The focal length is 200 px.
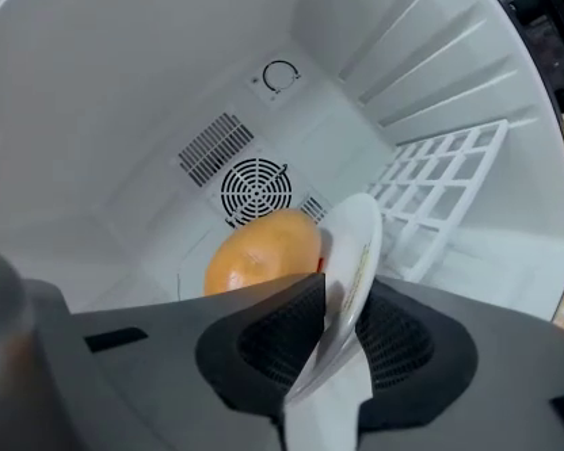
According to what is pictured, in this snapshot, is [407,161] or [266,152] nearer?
[407,161]

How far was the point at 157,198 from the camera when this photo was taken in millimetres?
241

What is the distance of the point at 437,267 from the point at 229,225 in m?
0.29

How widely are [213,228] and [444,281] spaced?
305 mm

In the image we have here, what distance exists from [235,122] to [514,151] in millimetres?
293

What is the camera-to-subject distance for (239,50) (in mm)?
175

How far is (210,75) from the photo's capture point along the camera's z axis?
185mm

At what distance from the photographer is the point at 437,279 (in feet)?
0.78

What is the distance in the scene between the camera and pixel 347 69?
0.18 m

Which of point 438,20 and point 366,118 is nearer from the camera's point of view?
point 438,20

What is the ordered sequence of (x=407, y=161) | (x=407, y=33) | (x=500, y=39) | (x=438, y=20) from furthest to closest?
1. (x=407, y=161)
2. (x=407, y=33)
3. (x=438, y=20)
4. (x=500, y=39)

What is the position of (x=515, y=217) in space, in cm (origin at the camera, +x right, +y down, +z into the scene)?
(25.7, 0.9, 14.0)

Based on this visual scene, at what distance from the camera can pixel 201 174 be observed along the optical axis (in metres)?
0.24

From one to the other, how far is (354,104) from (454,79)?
0.470 feet

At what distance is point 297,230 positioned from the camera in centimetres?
13.0

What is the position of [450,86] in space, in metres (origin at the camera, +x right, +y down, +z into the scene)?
(0.132, -0.109, 0.102)

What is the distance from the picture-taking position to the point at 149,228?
24.7 cm

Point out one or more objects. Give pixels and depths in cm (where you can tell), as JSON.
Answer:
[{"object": "plate", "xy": [351, 241]}, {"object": "fridge", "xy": [171, 39], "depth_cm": 11.4}, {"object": "orange", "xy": [256, 255], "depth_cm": 12.4}]
